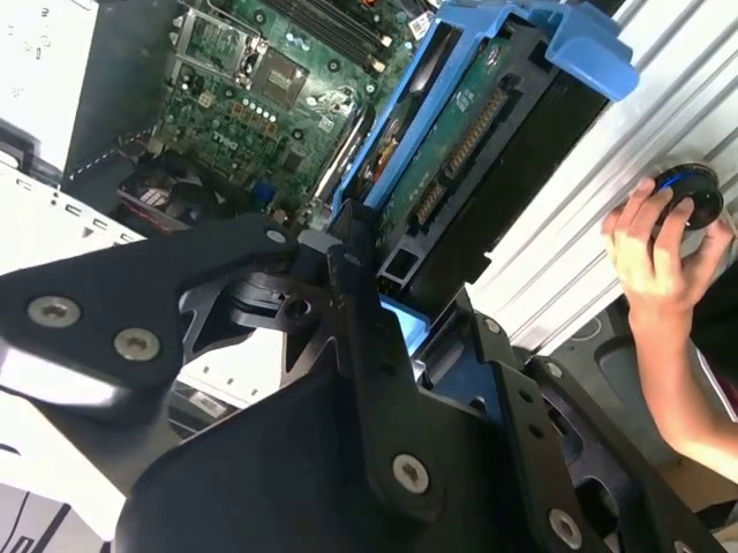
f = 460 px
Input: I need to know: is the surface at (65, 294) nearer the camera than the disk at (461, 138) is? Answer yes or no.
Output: Yes
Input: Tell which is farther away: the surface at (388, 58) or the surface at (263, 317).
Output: The surface at (388, 58)
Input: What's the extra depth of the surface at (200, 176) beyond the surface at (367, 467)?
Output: 36.1 cm
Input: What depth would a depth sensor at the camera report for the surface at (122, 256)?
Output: 8.0 cm
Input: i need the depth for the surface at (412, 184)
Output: 13.1 cm
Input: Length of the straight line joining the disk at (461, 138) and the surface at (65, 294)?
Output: 8.8 cm
